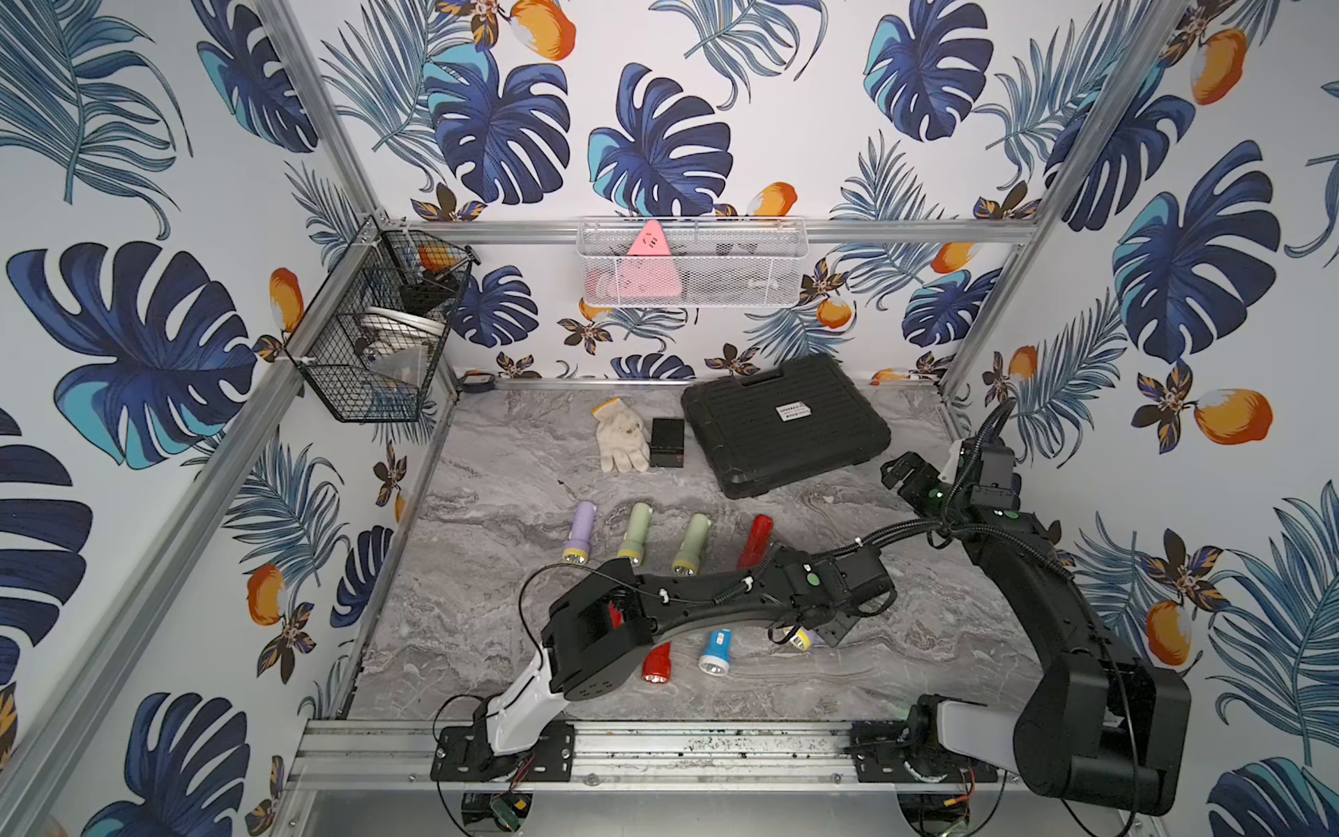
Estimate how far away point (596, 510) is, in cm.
100.0
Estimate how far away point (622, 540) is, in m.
0.963
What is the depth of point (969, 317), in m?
1.143
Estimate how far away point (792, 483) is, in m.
1.056
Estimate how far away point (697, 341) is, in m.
1.193
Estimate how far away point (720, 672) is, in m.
0.816
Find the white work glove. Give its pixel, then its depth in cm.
(623, 444), 112.2 cm
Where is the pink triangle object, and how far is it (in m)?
(651, 262), 0.939 m
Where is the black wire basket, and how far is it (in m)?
(367, 345), 0.862 m
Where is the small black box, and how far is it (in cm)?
(667, 441), 108.3 cm
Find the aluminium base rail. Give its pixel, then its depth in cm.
(349, 758), 76.9 cm
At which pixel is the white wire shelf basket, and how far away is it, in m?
(651, 262), 0.939 m
